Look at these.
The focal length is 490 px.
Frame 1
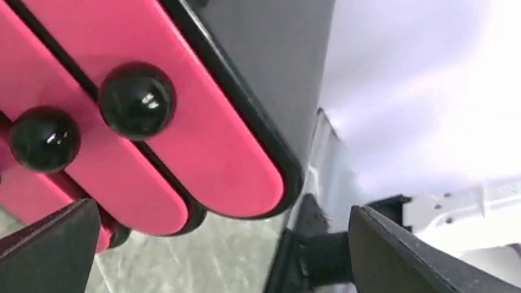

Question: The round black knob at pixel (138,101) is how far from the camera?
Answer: About 18.3 centimetres.

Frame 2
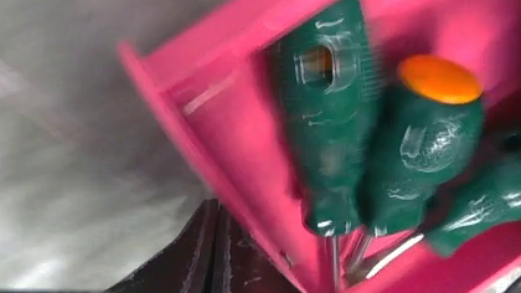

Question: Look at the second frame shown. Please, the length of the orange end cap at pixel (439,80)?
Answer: It measures roughly 2.2 centimetres.

